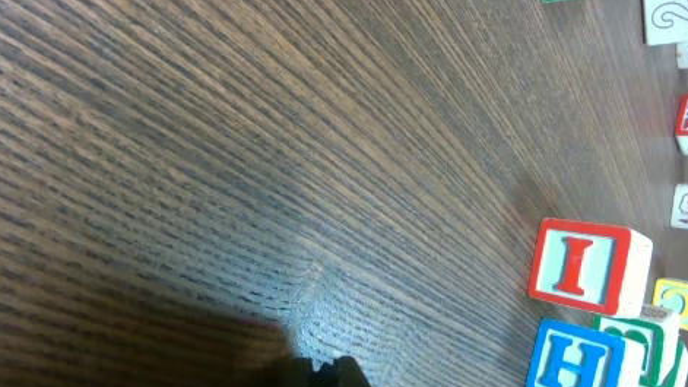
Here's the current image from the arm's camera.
**Question:** Please tell me whether the spot at <441, 98> or the spot at <259, 47> is farther from the camera.
[A] the spot at <259, 47>
[B] the spot at <441, 98>
**Answer:** B

**Question:** Looking at this photo, what's the depth of the spot at <102, 145>?
[A] 6.6 cm
[B] 4.4 cm
[C] 9.9 cm
[D] 2.9 cm
**Answer:** A

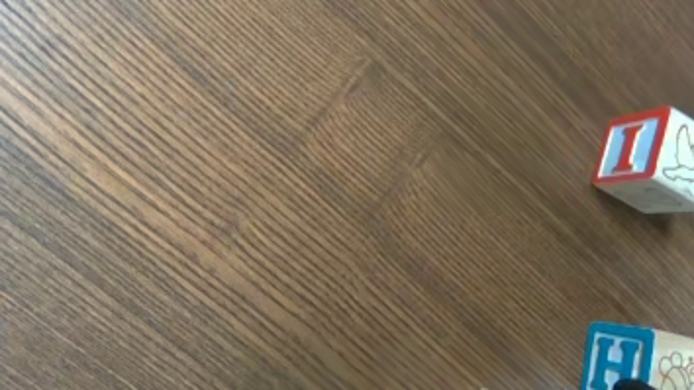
**Question:** Please tell me whether the spot at <679, 242> or the spot at <69, 304> is farther from the camera.
[A] the spot at <679, 242>
[B] the spot at <69, 304>
**Answer:** A

**Question:** Looking at this photo, what's the depth of the spot at <10, 306>?
[A] 34.5 cm
[B] 8.5 cm
[C] 17.1 cm
**Answer:** C

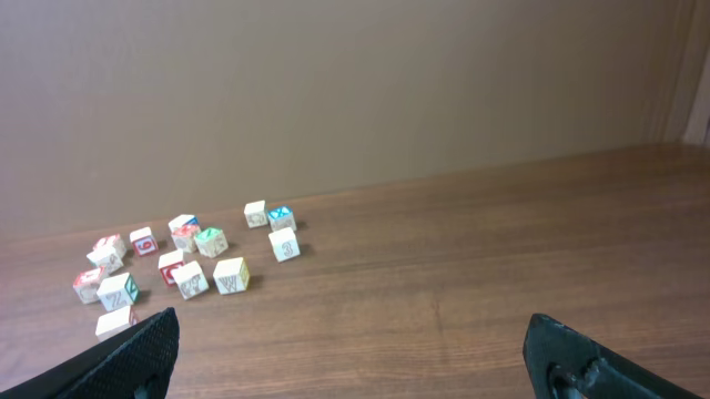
**Question:** Please tell me whether the spot at <181, 237> or the spot at <632, 334> is farther from the camera.
[A] the spot at <181, 237>
[B] the spot at <632, 334>
**Answer:** A

**Question:** Looking at this photo, what's the depth of the spot at <103, 330>?
[A] 35.5 cm
[B] 67.1 cm
**Answer:** A

